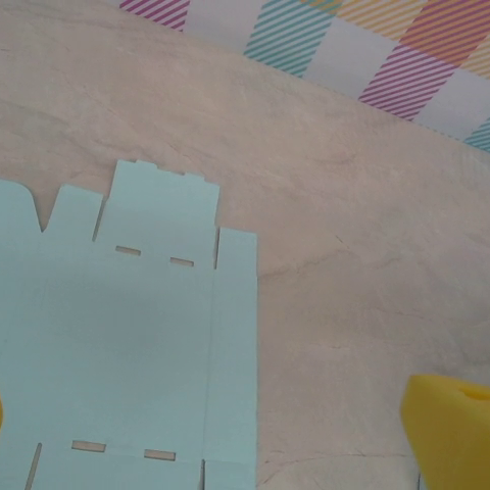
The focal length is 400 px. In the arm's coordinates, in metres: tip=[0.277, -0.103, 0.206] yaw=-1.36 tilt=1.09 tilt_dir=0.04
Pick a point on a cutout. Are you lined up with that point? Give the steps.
Cutout: at (149, 453)
Going straight down, the gripper lands at: (105, 475)
Error right in the image ≈ 0.026 m
Error up in the image ≈ 0.013 m
Image right, in the arm's axes = (cos(yaw), sin(yaw)) = (cos(-1.36), sin(-1.36)) = (0.209, -0.978)
Image up, in the arm's axes = (-sin(yaw), cos(yaw)) = (0.978, 0.209)
Move = error right × image right + error up × image up = 0.026 × (0.209, -0.978) + 0.013 × (0.978, 0.209) = (0.018, -0.023) m
Target = tip + move = (0.277, -0.103) + (0.018, -0.023) = (0.295, -0.126) m
Distance to move = √(0.018² + (-0.023)²) = 0.029 m
Lined up (within 0.02 m)? 0.029 ≥ 0.02, so no
